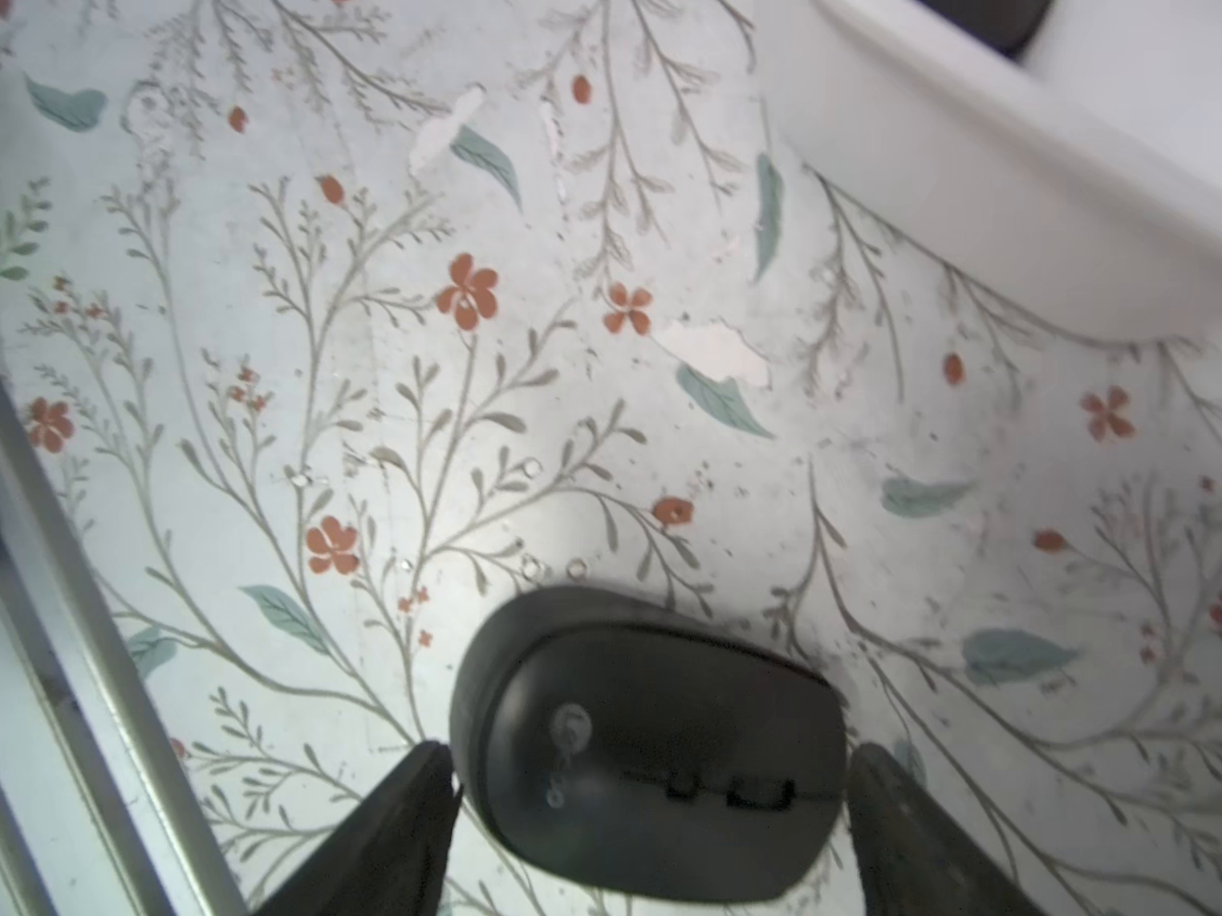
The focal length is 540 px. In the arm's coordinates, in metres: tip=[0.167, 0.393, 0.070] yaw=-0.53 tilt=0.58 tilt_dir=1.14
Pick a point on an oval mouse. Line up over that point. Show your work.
Oval mouse: at (637, 692)
Where the gripper would land: (658, 733)
Gap right in the picture ≈ -0.005 m
Gap up in the picture ≈ 0.009 m
Picture right, in the arm's axes = (cos(yaw), sin(yaw)) = (cos(-0.53), sin(-0.53)) = (0.863, -0.506)
Picture up, in the arm's axes = (-sin(yaw), cos(yaw)) = (0.506, 0.863)
Move = gap right × picture right + gap up × picture up = -0.005 × (0.863, -0.506) + 0.009 × (0.506, 0.863) = (0.000, 0.010) m
New position = tip + move = (0.167, 0.393) + (0.000, 0.010) = (0.167, 0.403) m
Length of the move = √(0.000² + 0.010²) = 0.010 m
Already lined up (within 0.02 m)? 0.010 < 0.02, so yes
